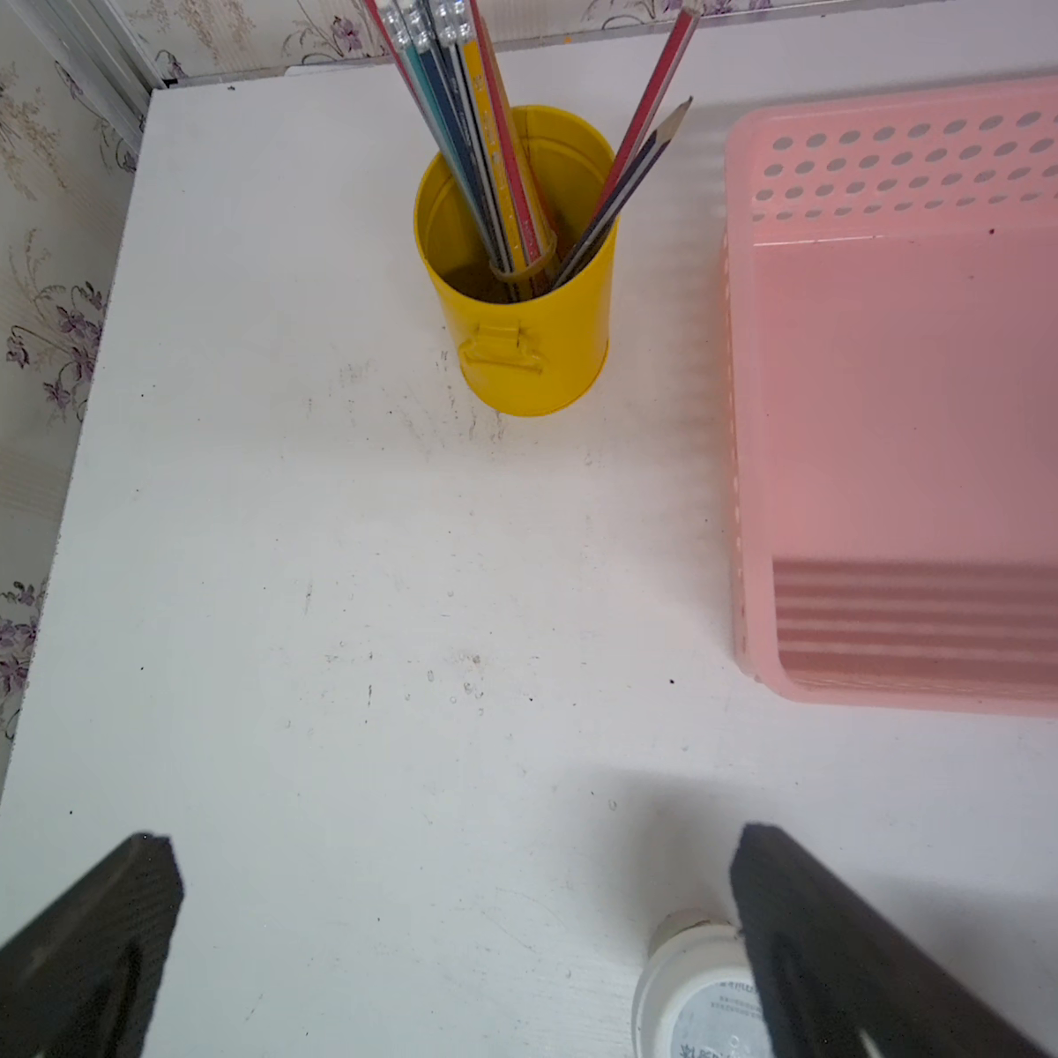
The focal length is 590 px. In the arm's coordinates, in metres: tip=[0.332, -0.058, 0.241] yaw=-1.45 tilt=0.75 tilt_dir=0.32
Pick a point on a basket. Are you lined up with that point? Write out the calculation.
Basket: at (995, 642)
Going straight down, the gripper lands at: (535, 741)
Gap right in the image: about 0.218 m
Gap up in the image: about 0.045 m
Image right, in the arm's axes = (cos(yaw), sin(yaw)) = (cos(-1.45), sin(-1.45)) = (0.121, -0.993)
Image up, in the arm's axes = (-sin(yaw), cos(yaw)) = (0.993, 0.121)
Move = gap right * image right + gap up * image up = 0.218 * (0.121, -0.993) + 0.045 * (0.993, 0.121) = (0.071, -0.211) m
Goal = tip + move = (0.332, -0.058) + (0.071, -0.211) = (0.403, -0.269) m
Length of the move = sqrt(0.071^2 + (-0.211)^2) = 0.223 m
Lined up (within 0.02 m)? 0.223 >= 0.02, so no
